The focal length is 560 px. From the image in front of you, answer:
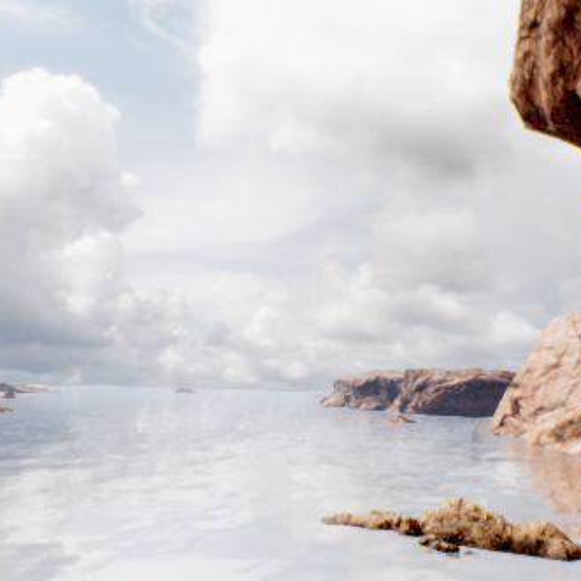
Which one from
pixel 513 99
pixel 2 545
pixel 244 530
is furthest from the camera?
pixel 244 530

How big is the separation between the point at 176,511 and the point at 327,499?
528 inches

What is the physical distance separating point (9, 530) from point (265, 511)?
18.0 meters

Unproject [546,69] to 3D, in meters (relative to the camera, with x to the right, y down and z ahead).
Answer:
(10.88, -9.39, 23.54)

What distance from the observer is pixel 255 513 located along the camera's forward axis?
43.8 meters

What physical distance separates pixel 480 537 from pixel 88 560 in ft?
78.1

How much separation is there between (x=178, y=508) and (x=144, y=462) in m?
24.8

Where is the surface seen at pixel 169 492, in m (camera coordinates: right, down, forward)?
(-10.83, 18.07, 50.83)

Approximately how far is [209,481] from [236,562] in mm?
25346

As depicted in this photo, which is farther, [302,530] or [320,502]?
[320,502]

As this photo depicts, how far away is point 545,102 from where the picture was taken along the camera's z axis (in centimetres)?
2445

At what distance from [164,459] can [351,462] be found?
78.3 feet

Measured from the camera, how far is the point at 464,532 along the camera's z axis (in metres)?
36.7

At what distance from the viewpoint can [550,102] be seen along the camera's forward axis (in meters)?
24.0

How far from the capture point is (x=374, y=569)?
31.4m

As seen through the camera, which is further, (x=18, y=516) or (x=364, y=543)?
(x=18, y=516)

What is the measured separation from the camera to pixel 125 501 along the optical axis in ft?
154

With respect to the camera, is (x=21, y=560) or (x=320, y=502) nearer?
(x=21, y=560)

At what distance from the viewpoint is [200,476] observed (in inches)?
2341

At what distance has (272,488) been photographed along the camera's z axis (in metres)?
53.9

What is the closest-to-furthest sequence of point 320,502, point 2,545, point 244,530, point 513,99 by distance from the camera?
point 513,99 → point 2,545 → point 244,530 → point 320,502

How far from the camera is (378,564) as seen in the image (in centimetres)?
3232

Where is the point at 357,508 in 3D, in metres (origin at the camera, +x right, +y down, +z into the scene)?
(5.52, 17.88, 46.48)
